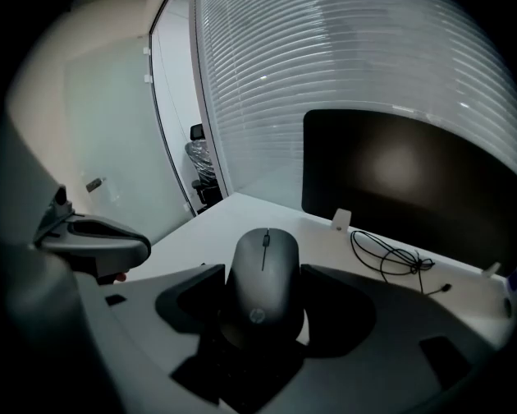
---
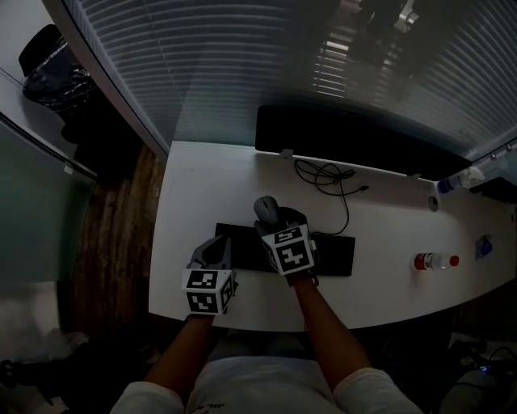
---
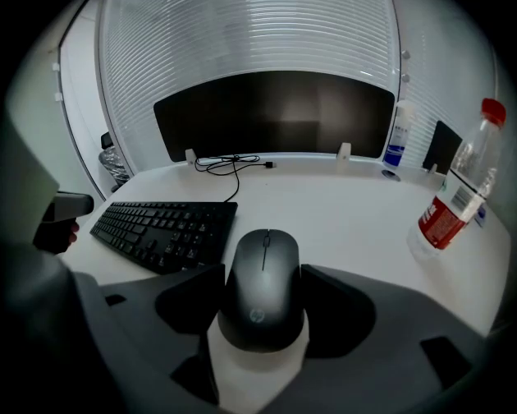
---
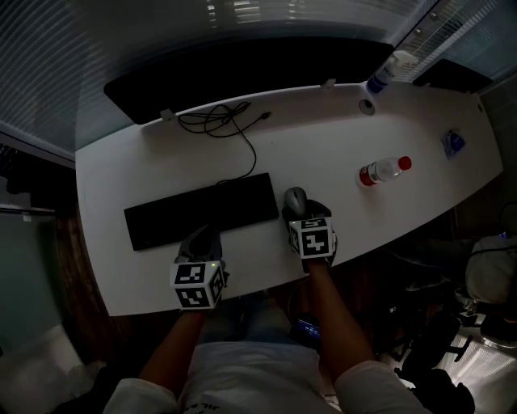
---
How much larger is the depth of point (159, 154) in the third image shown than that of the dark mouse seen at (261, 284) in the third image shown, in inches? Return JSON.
{"estimate_in": 14.3}

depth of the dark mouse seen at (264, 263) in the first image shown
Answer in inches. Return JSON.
{"estimate_in": 3.7}

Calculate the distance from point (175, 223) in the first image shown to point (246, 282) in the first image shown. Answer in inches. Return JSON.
{"estimate_in": 59.4}

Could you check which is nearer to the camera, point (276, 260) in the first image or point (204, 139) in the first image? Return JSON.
{"estimate": "point (276, 260) in the first image"}

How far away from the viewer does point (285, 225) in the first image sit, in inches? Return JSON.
{"estimate_in": 12.3}

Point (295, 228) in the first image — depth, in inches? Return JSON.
{"estimate_in": 11.7}

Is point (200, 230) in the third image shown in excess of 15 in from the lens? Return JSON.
{"estimate": false}

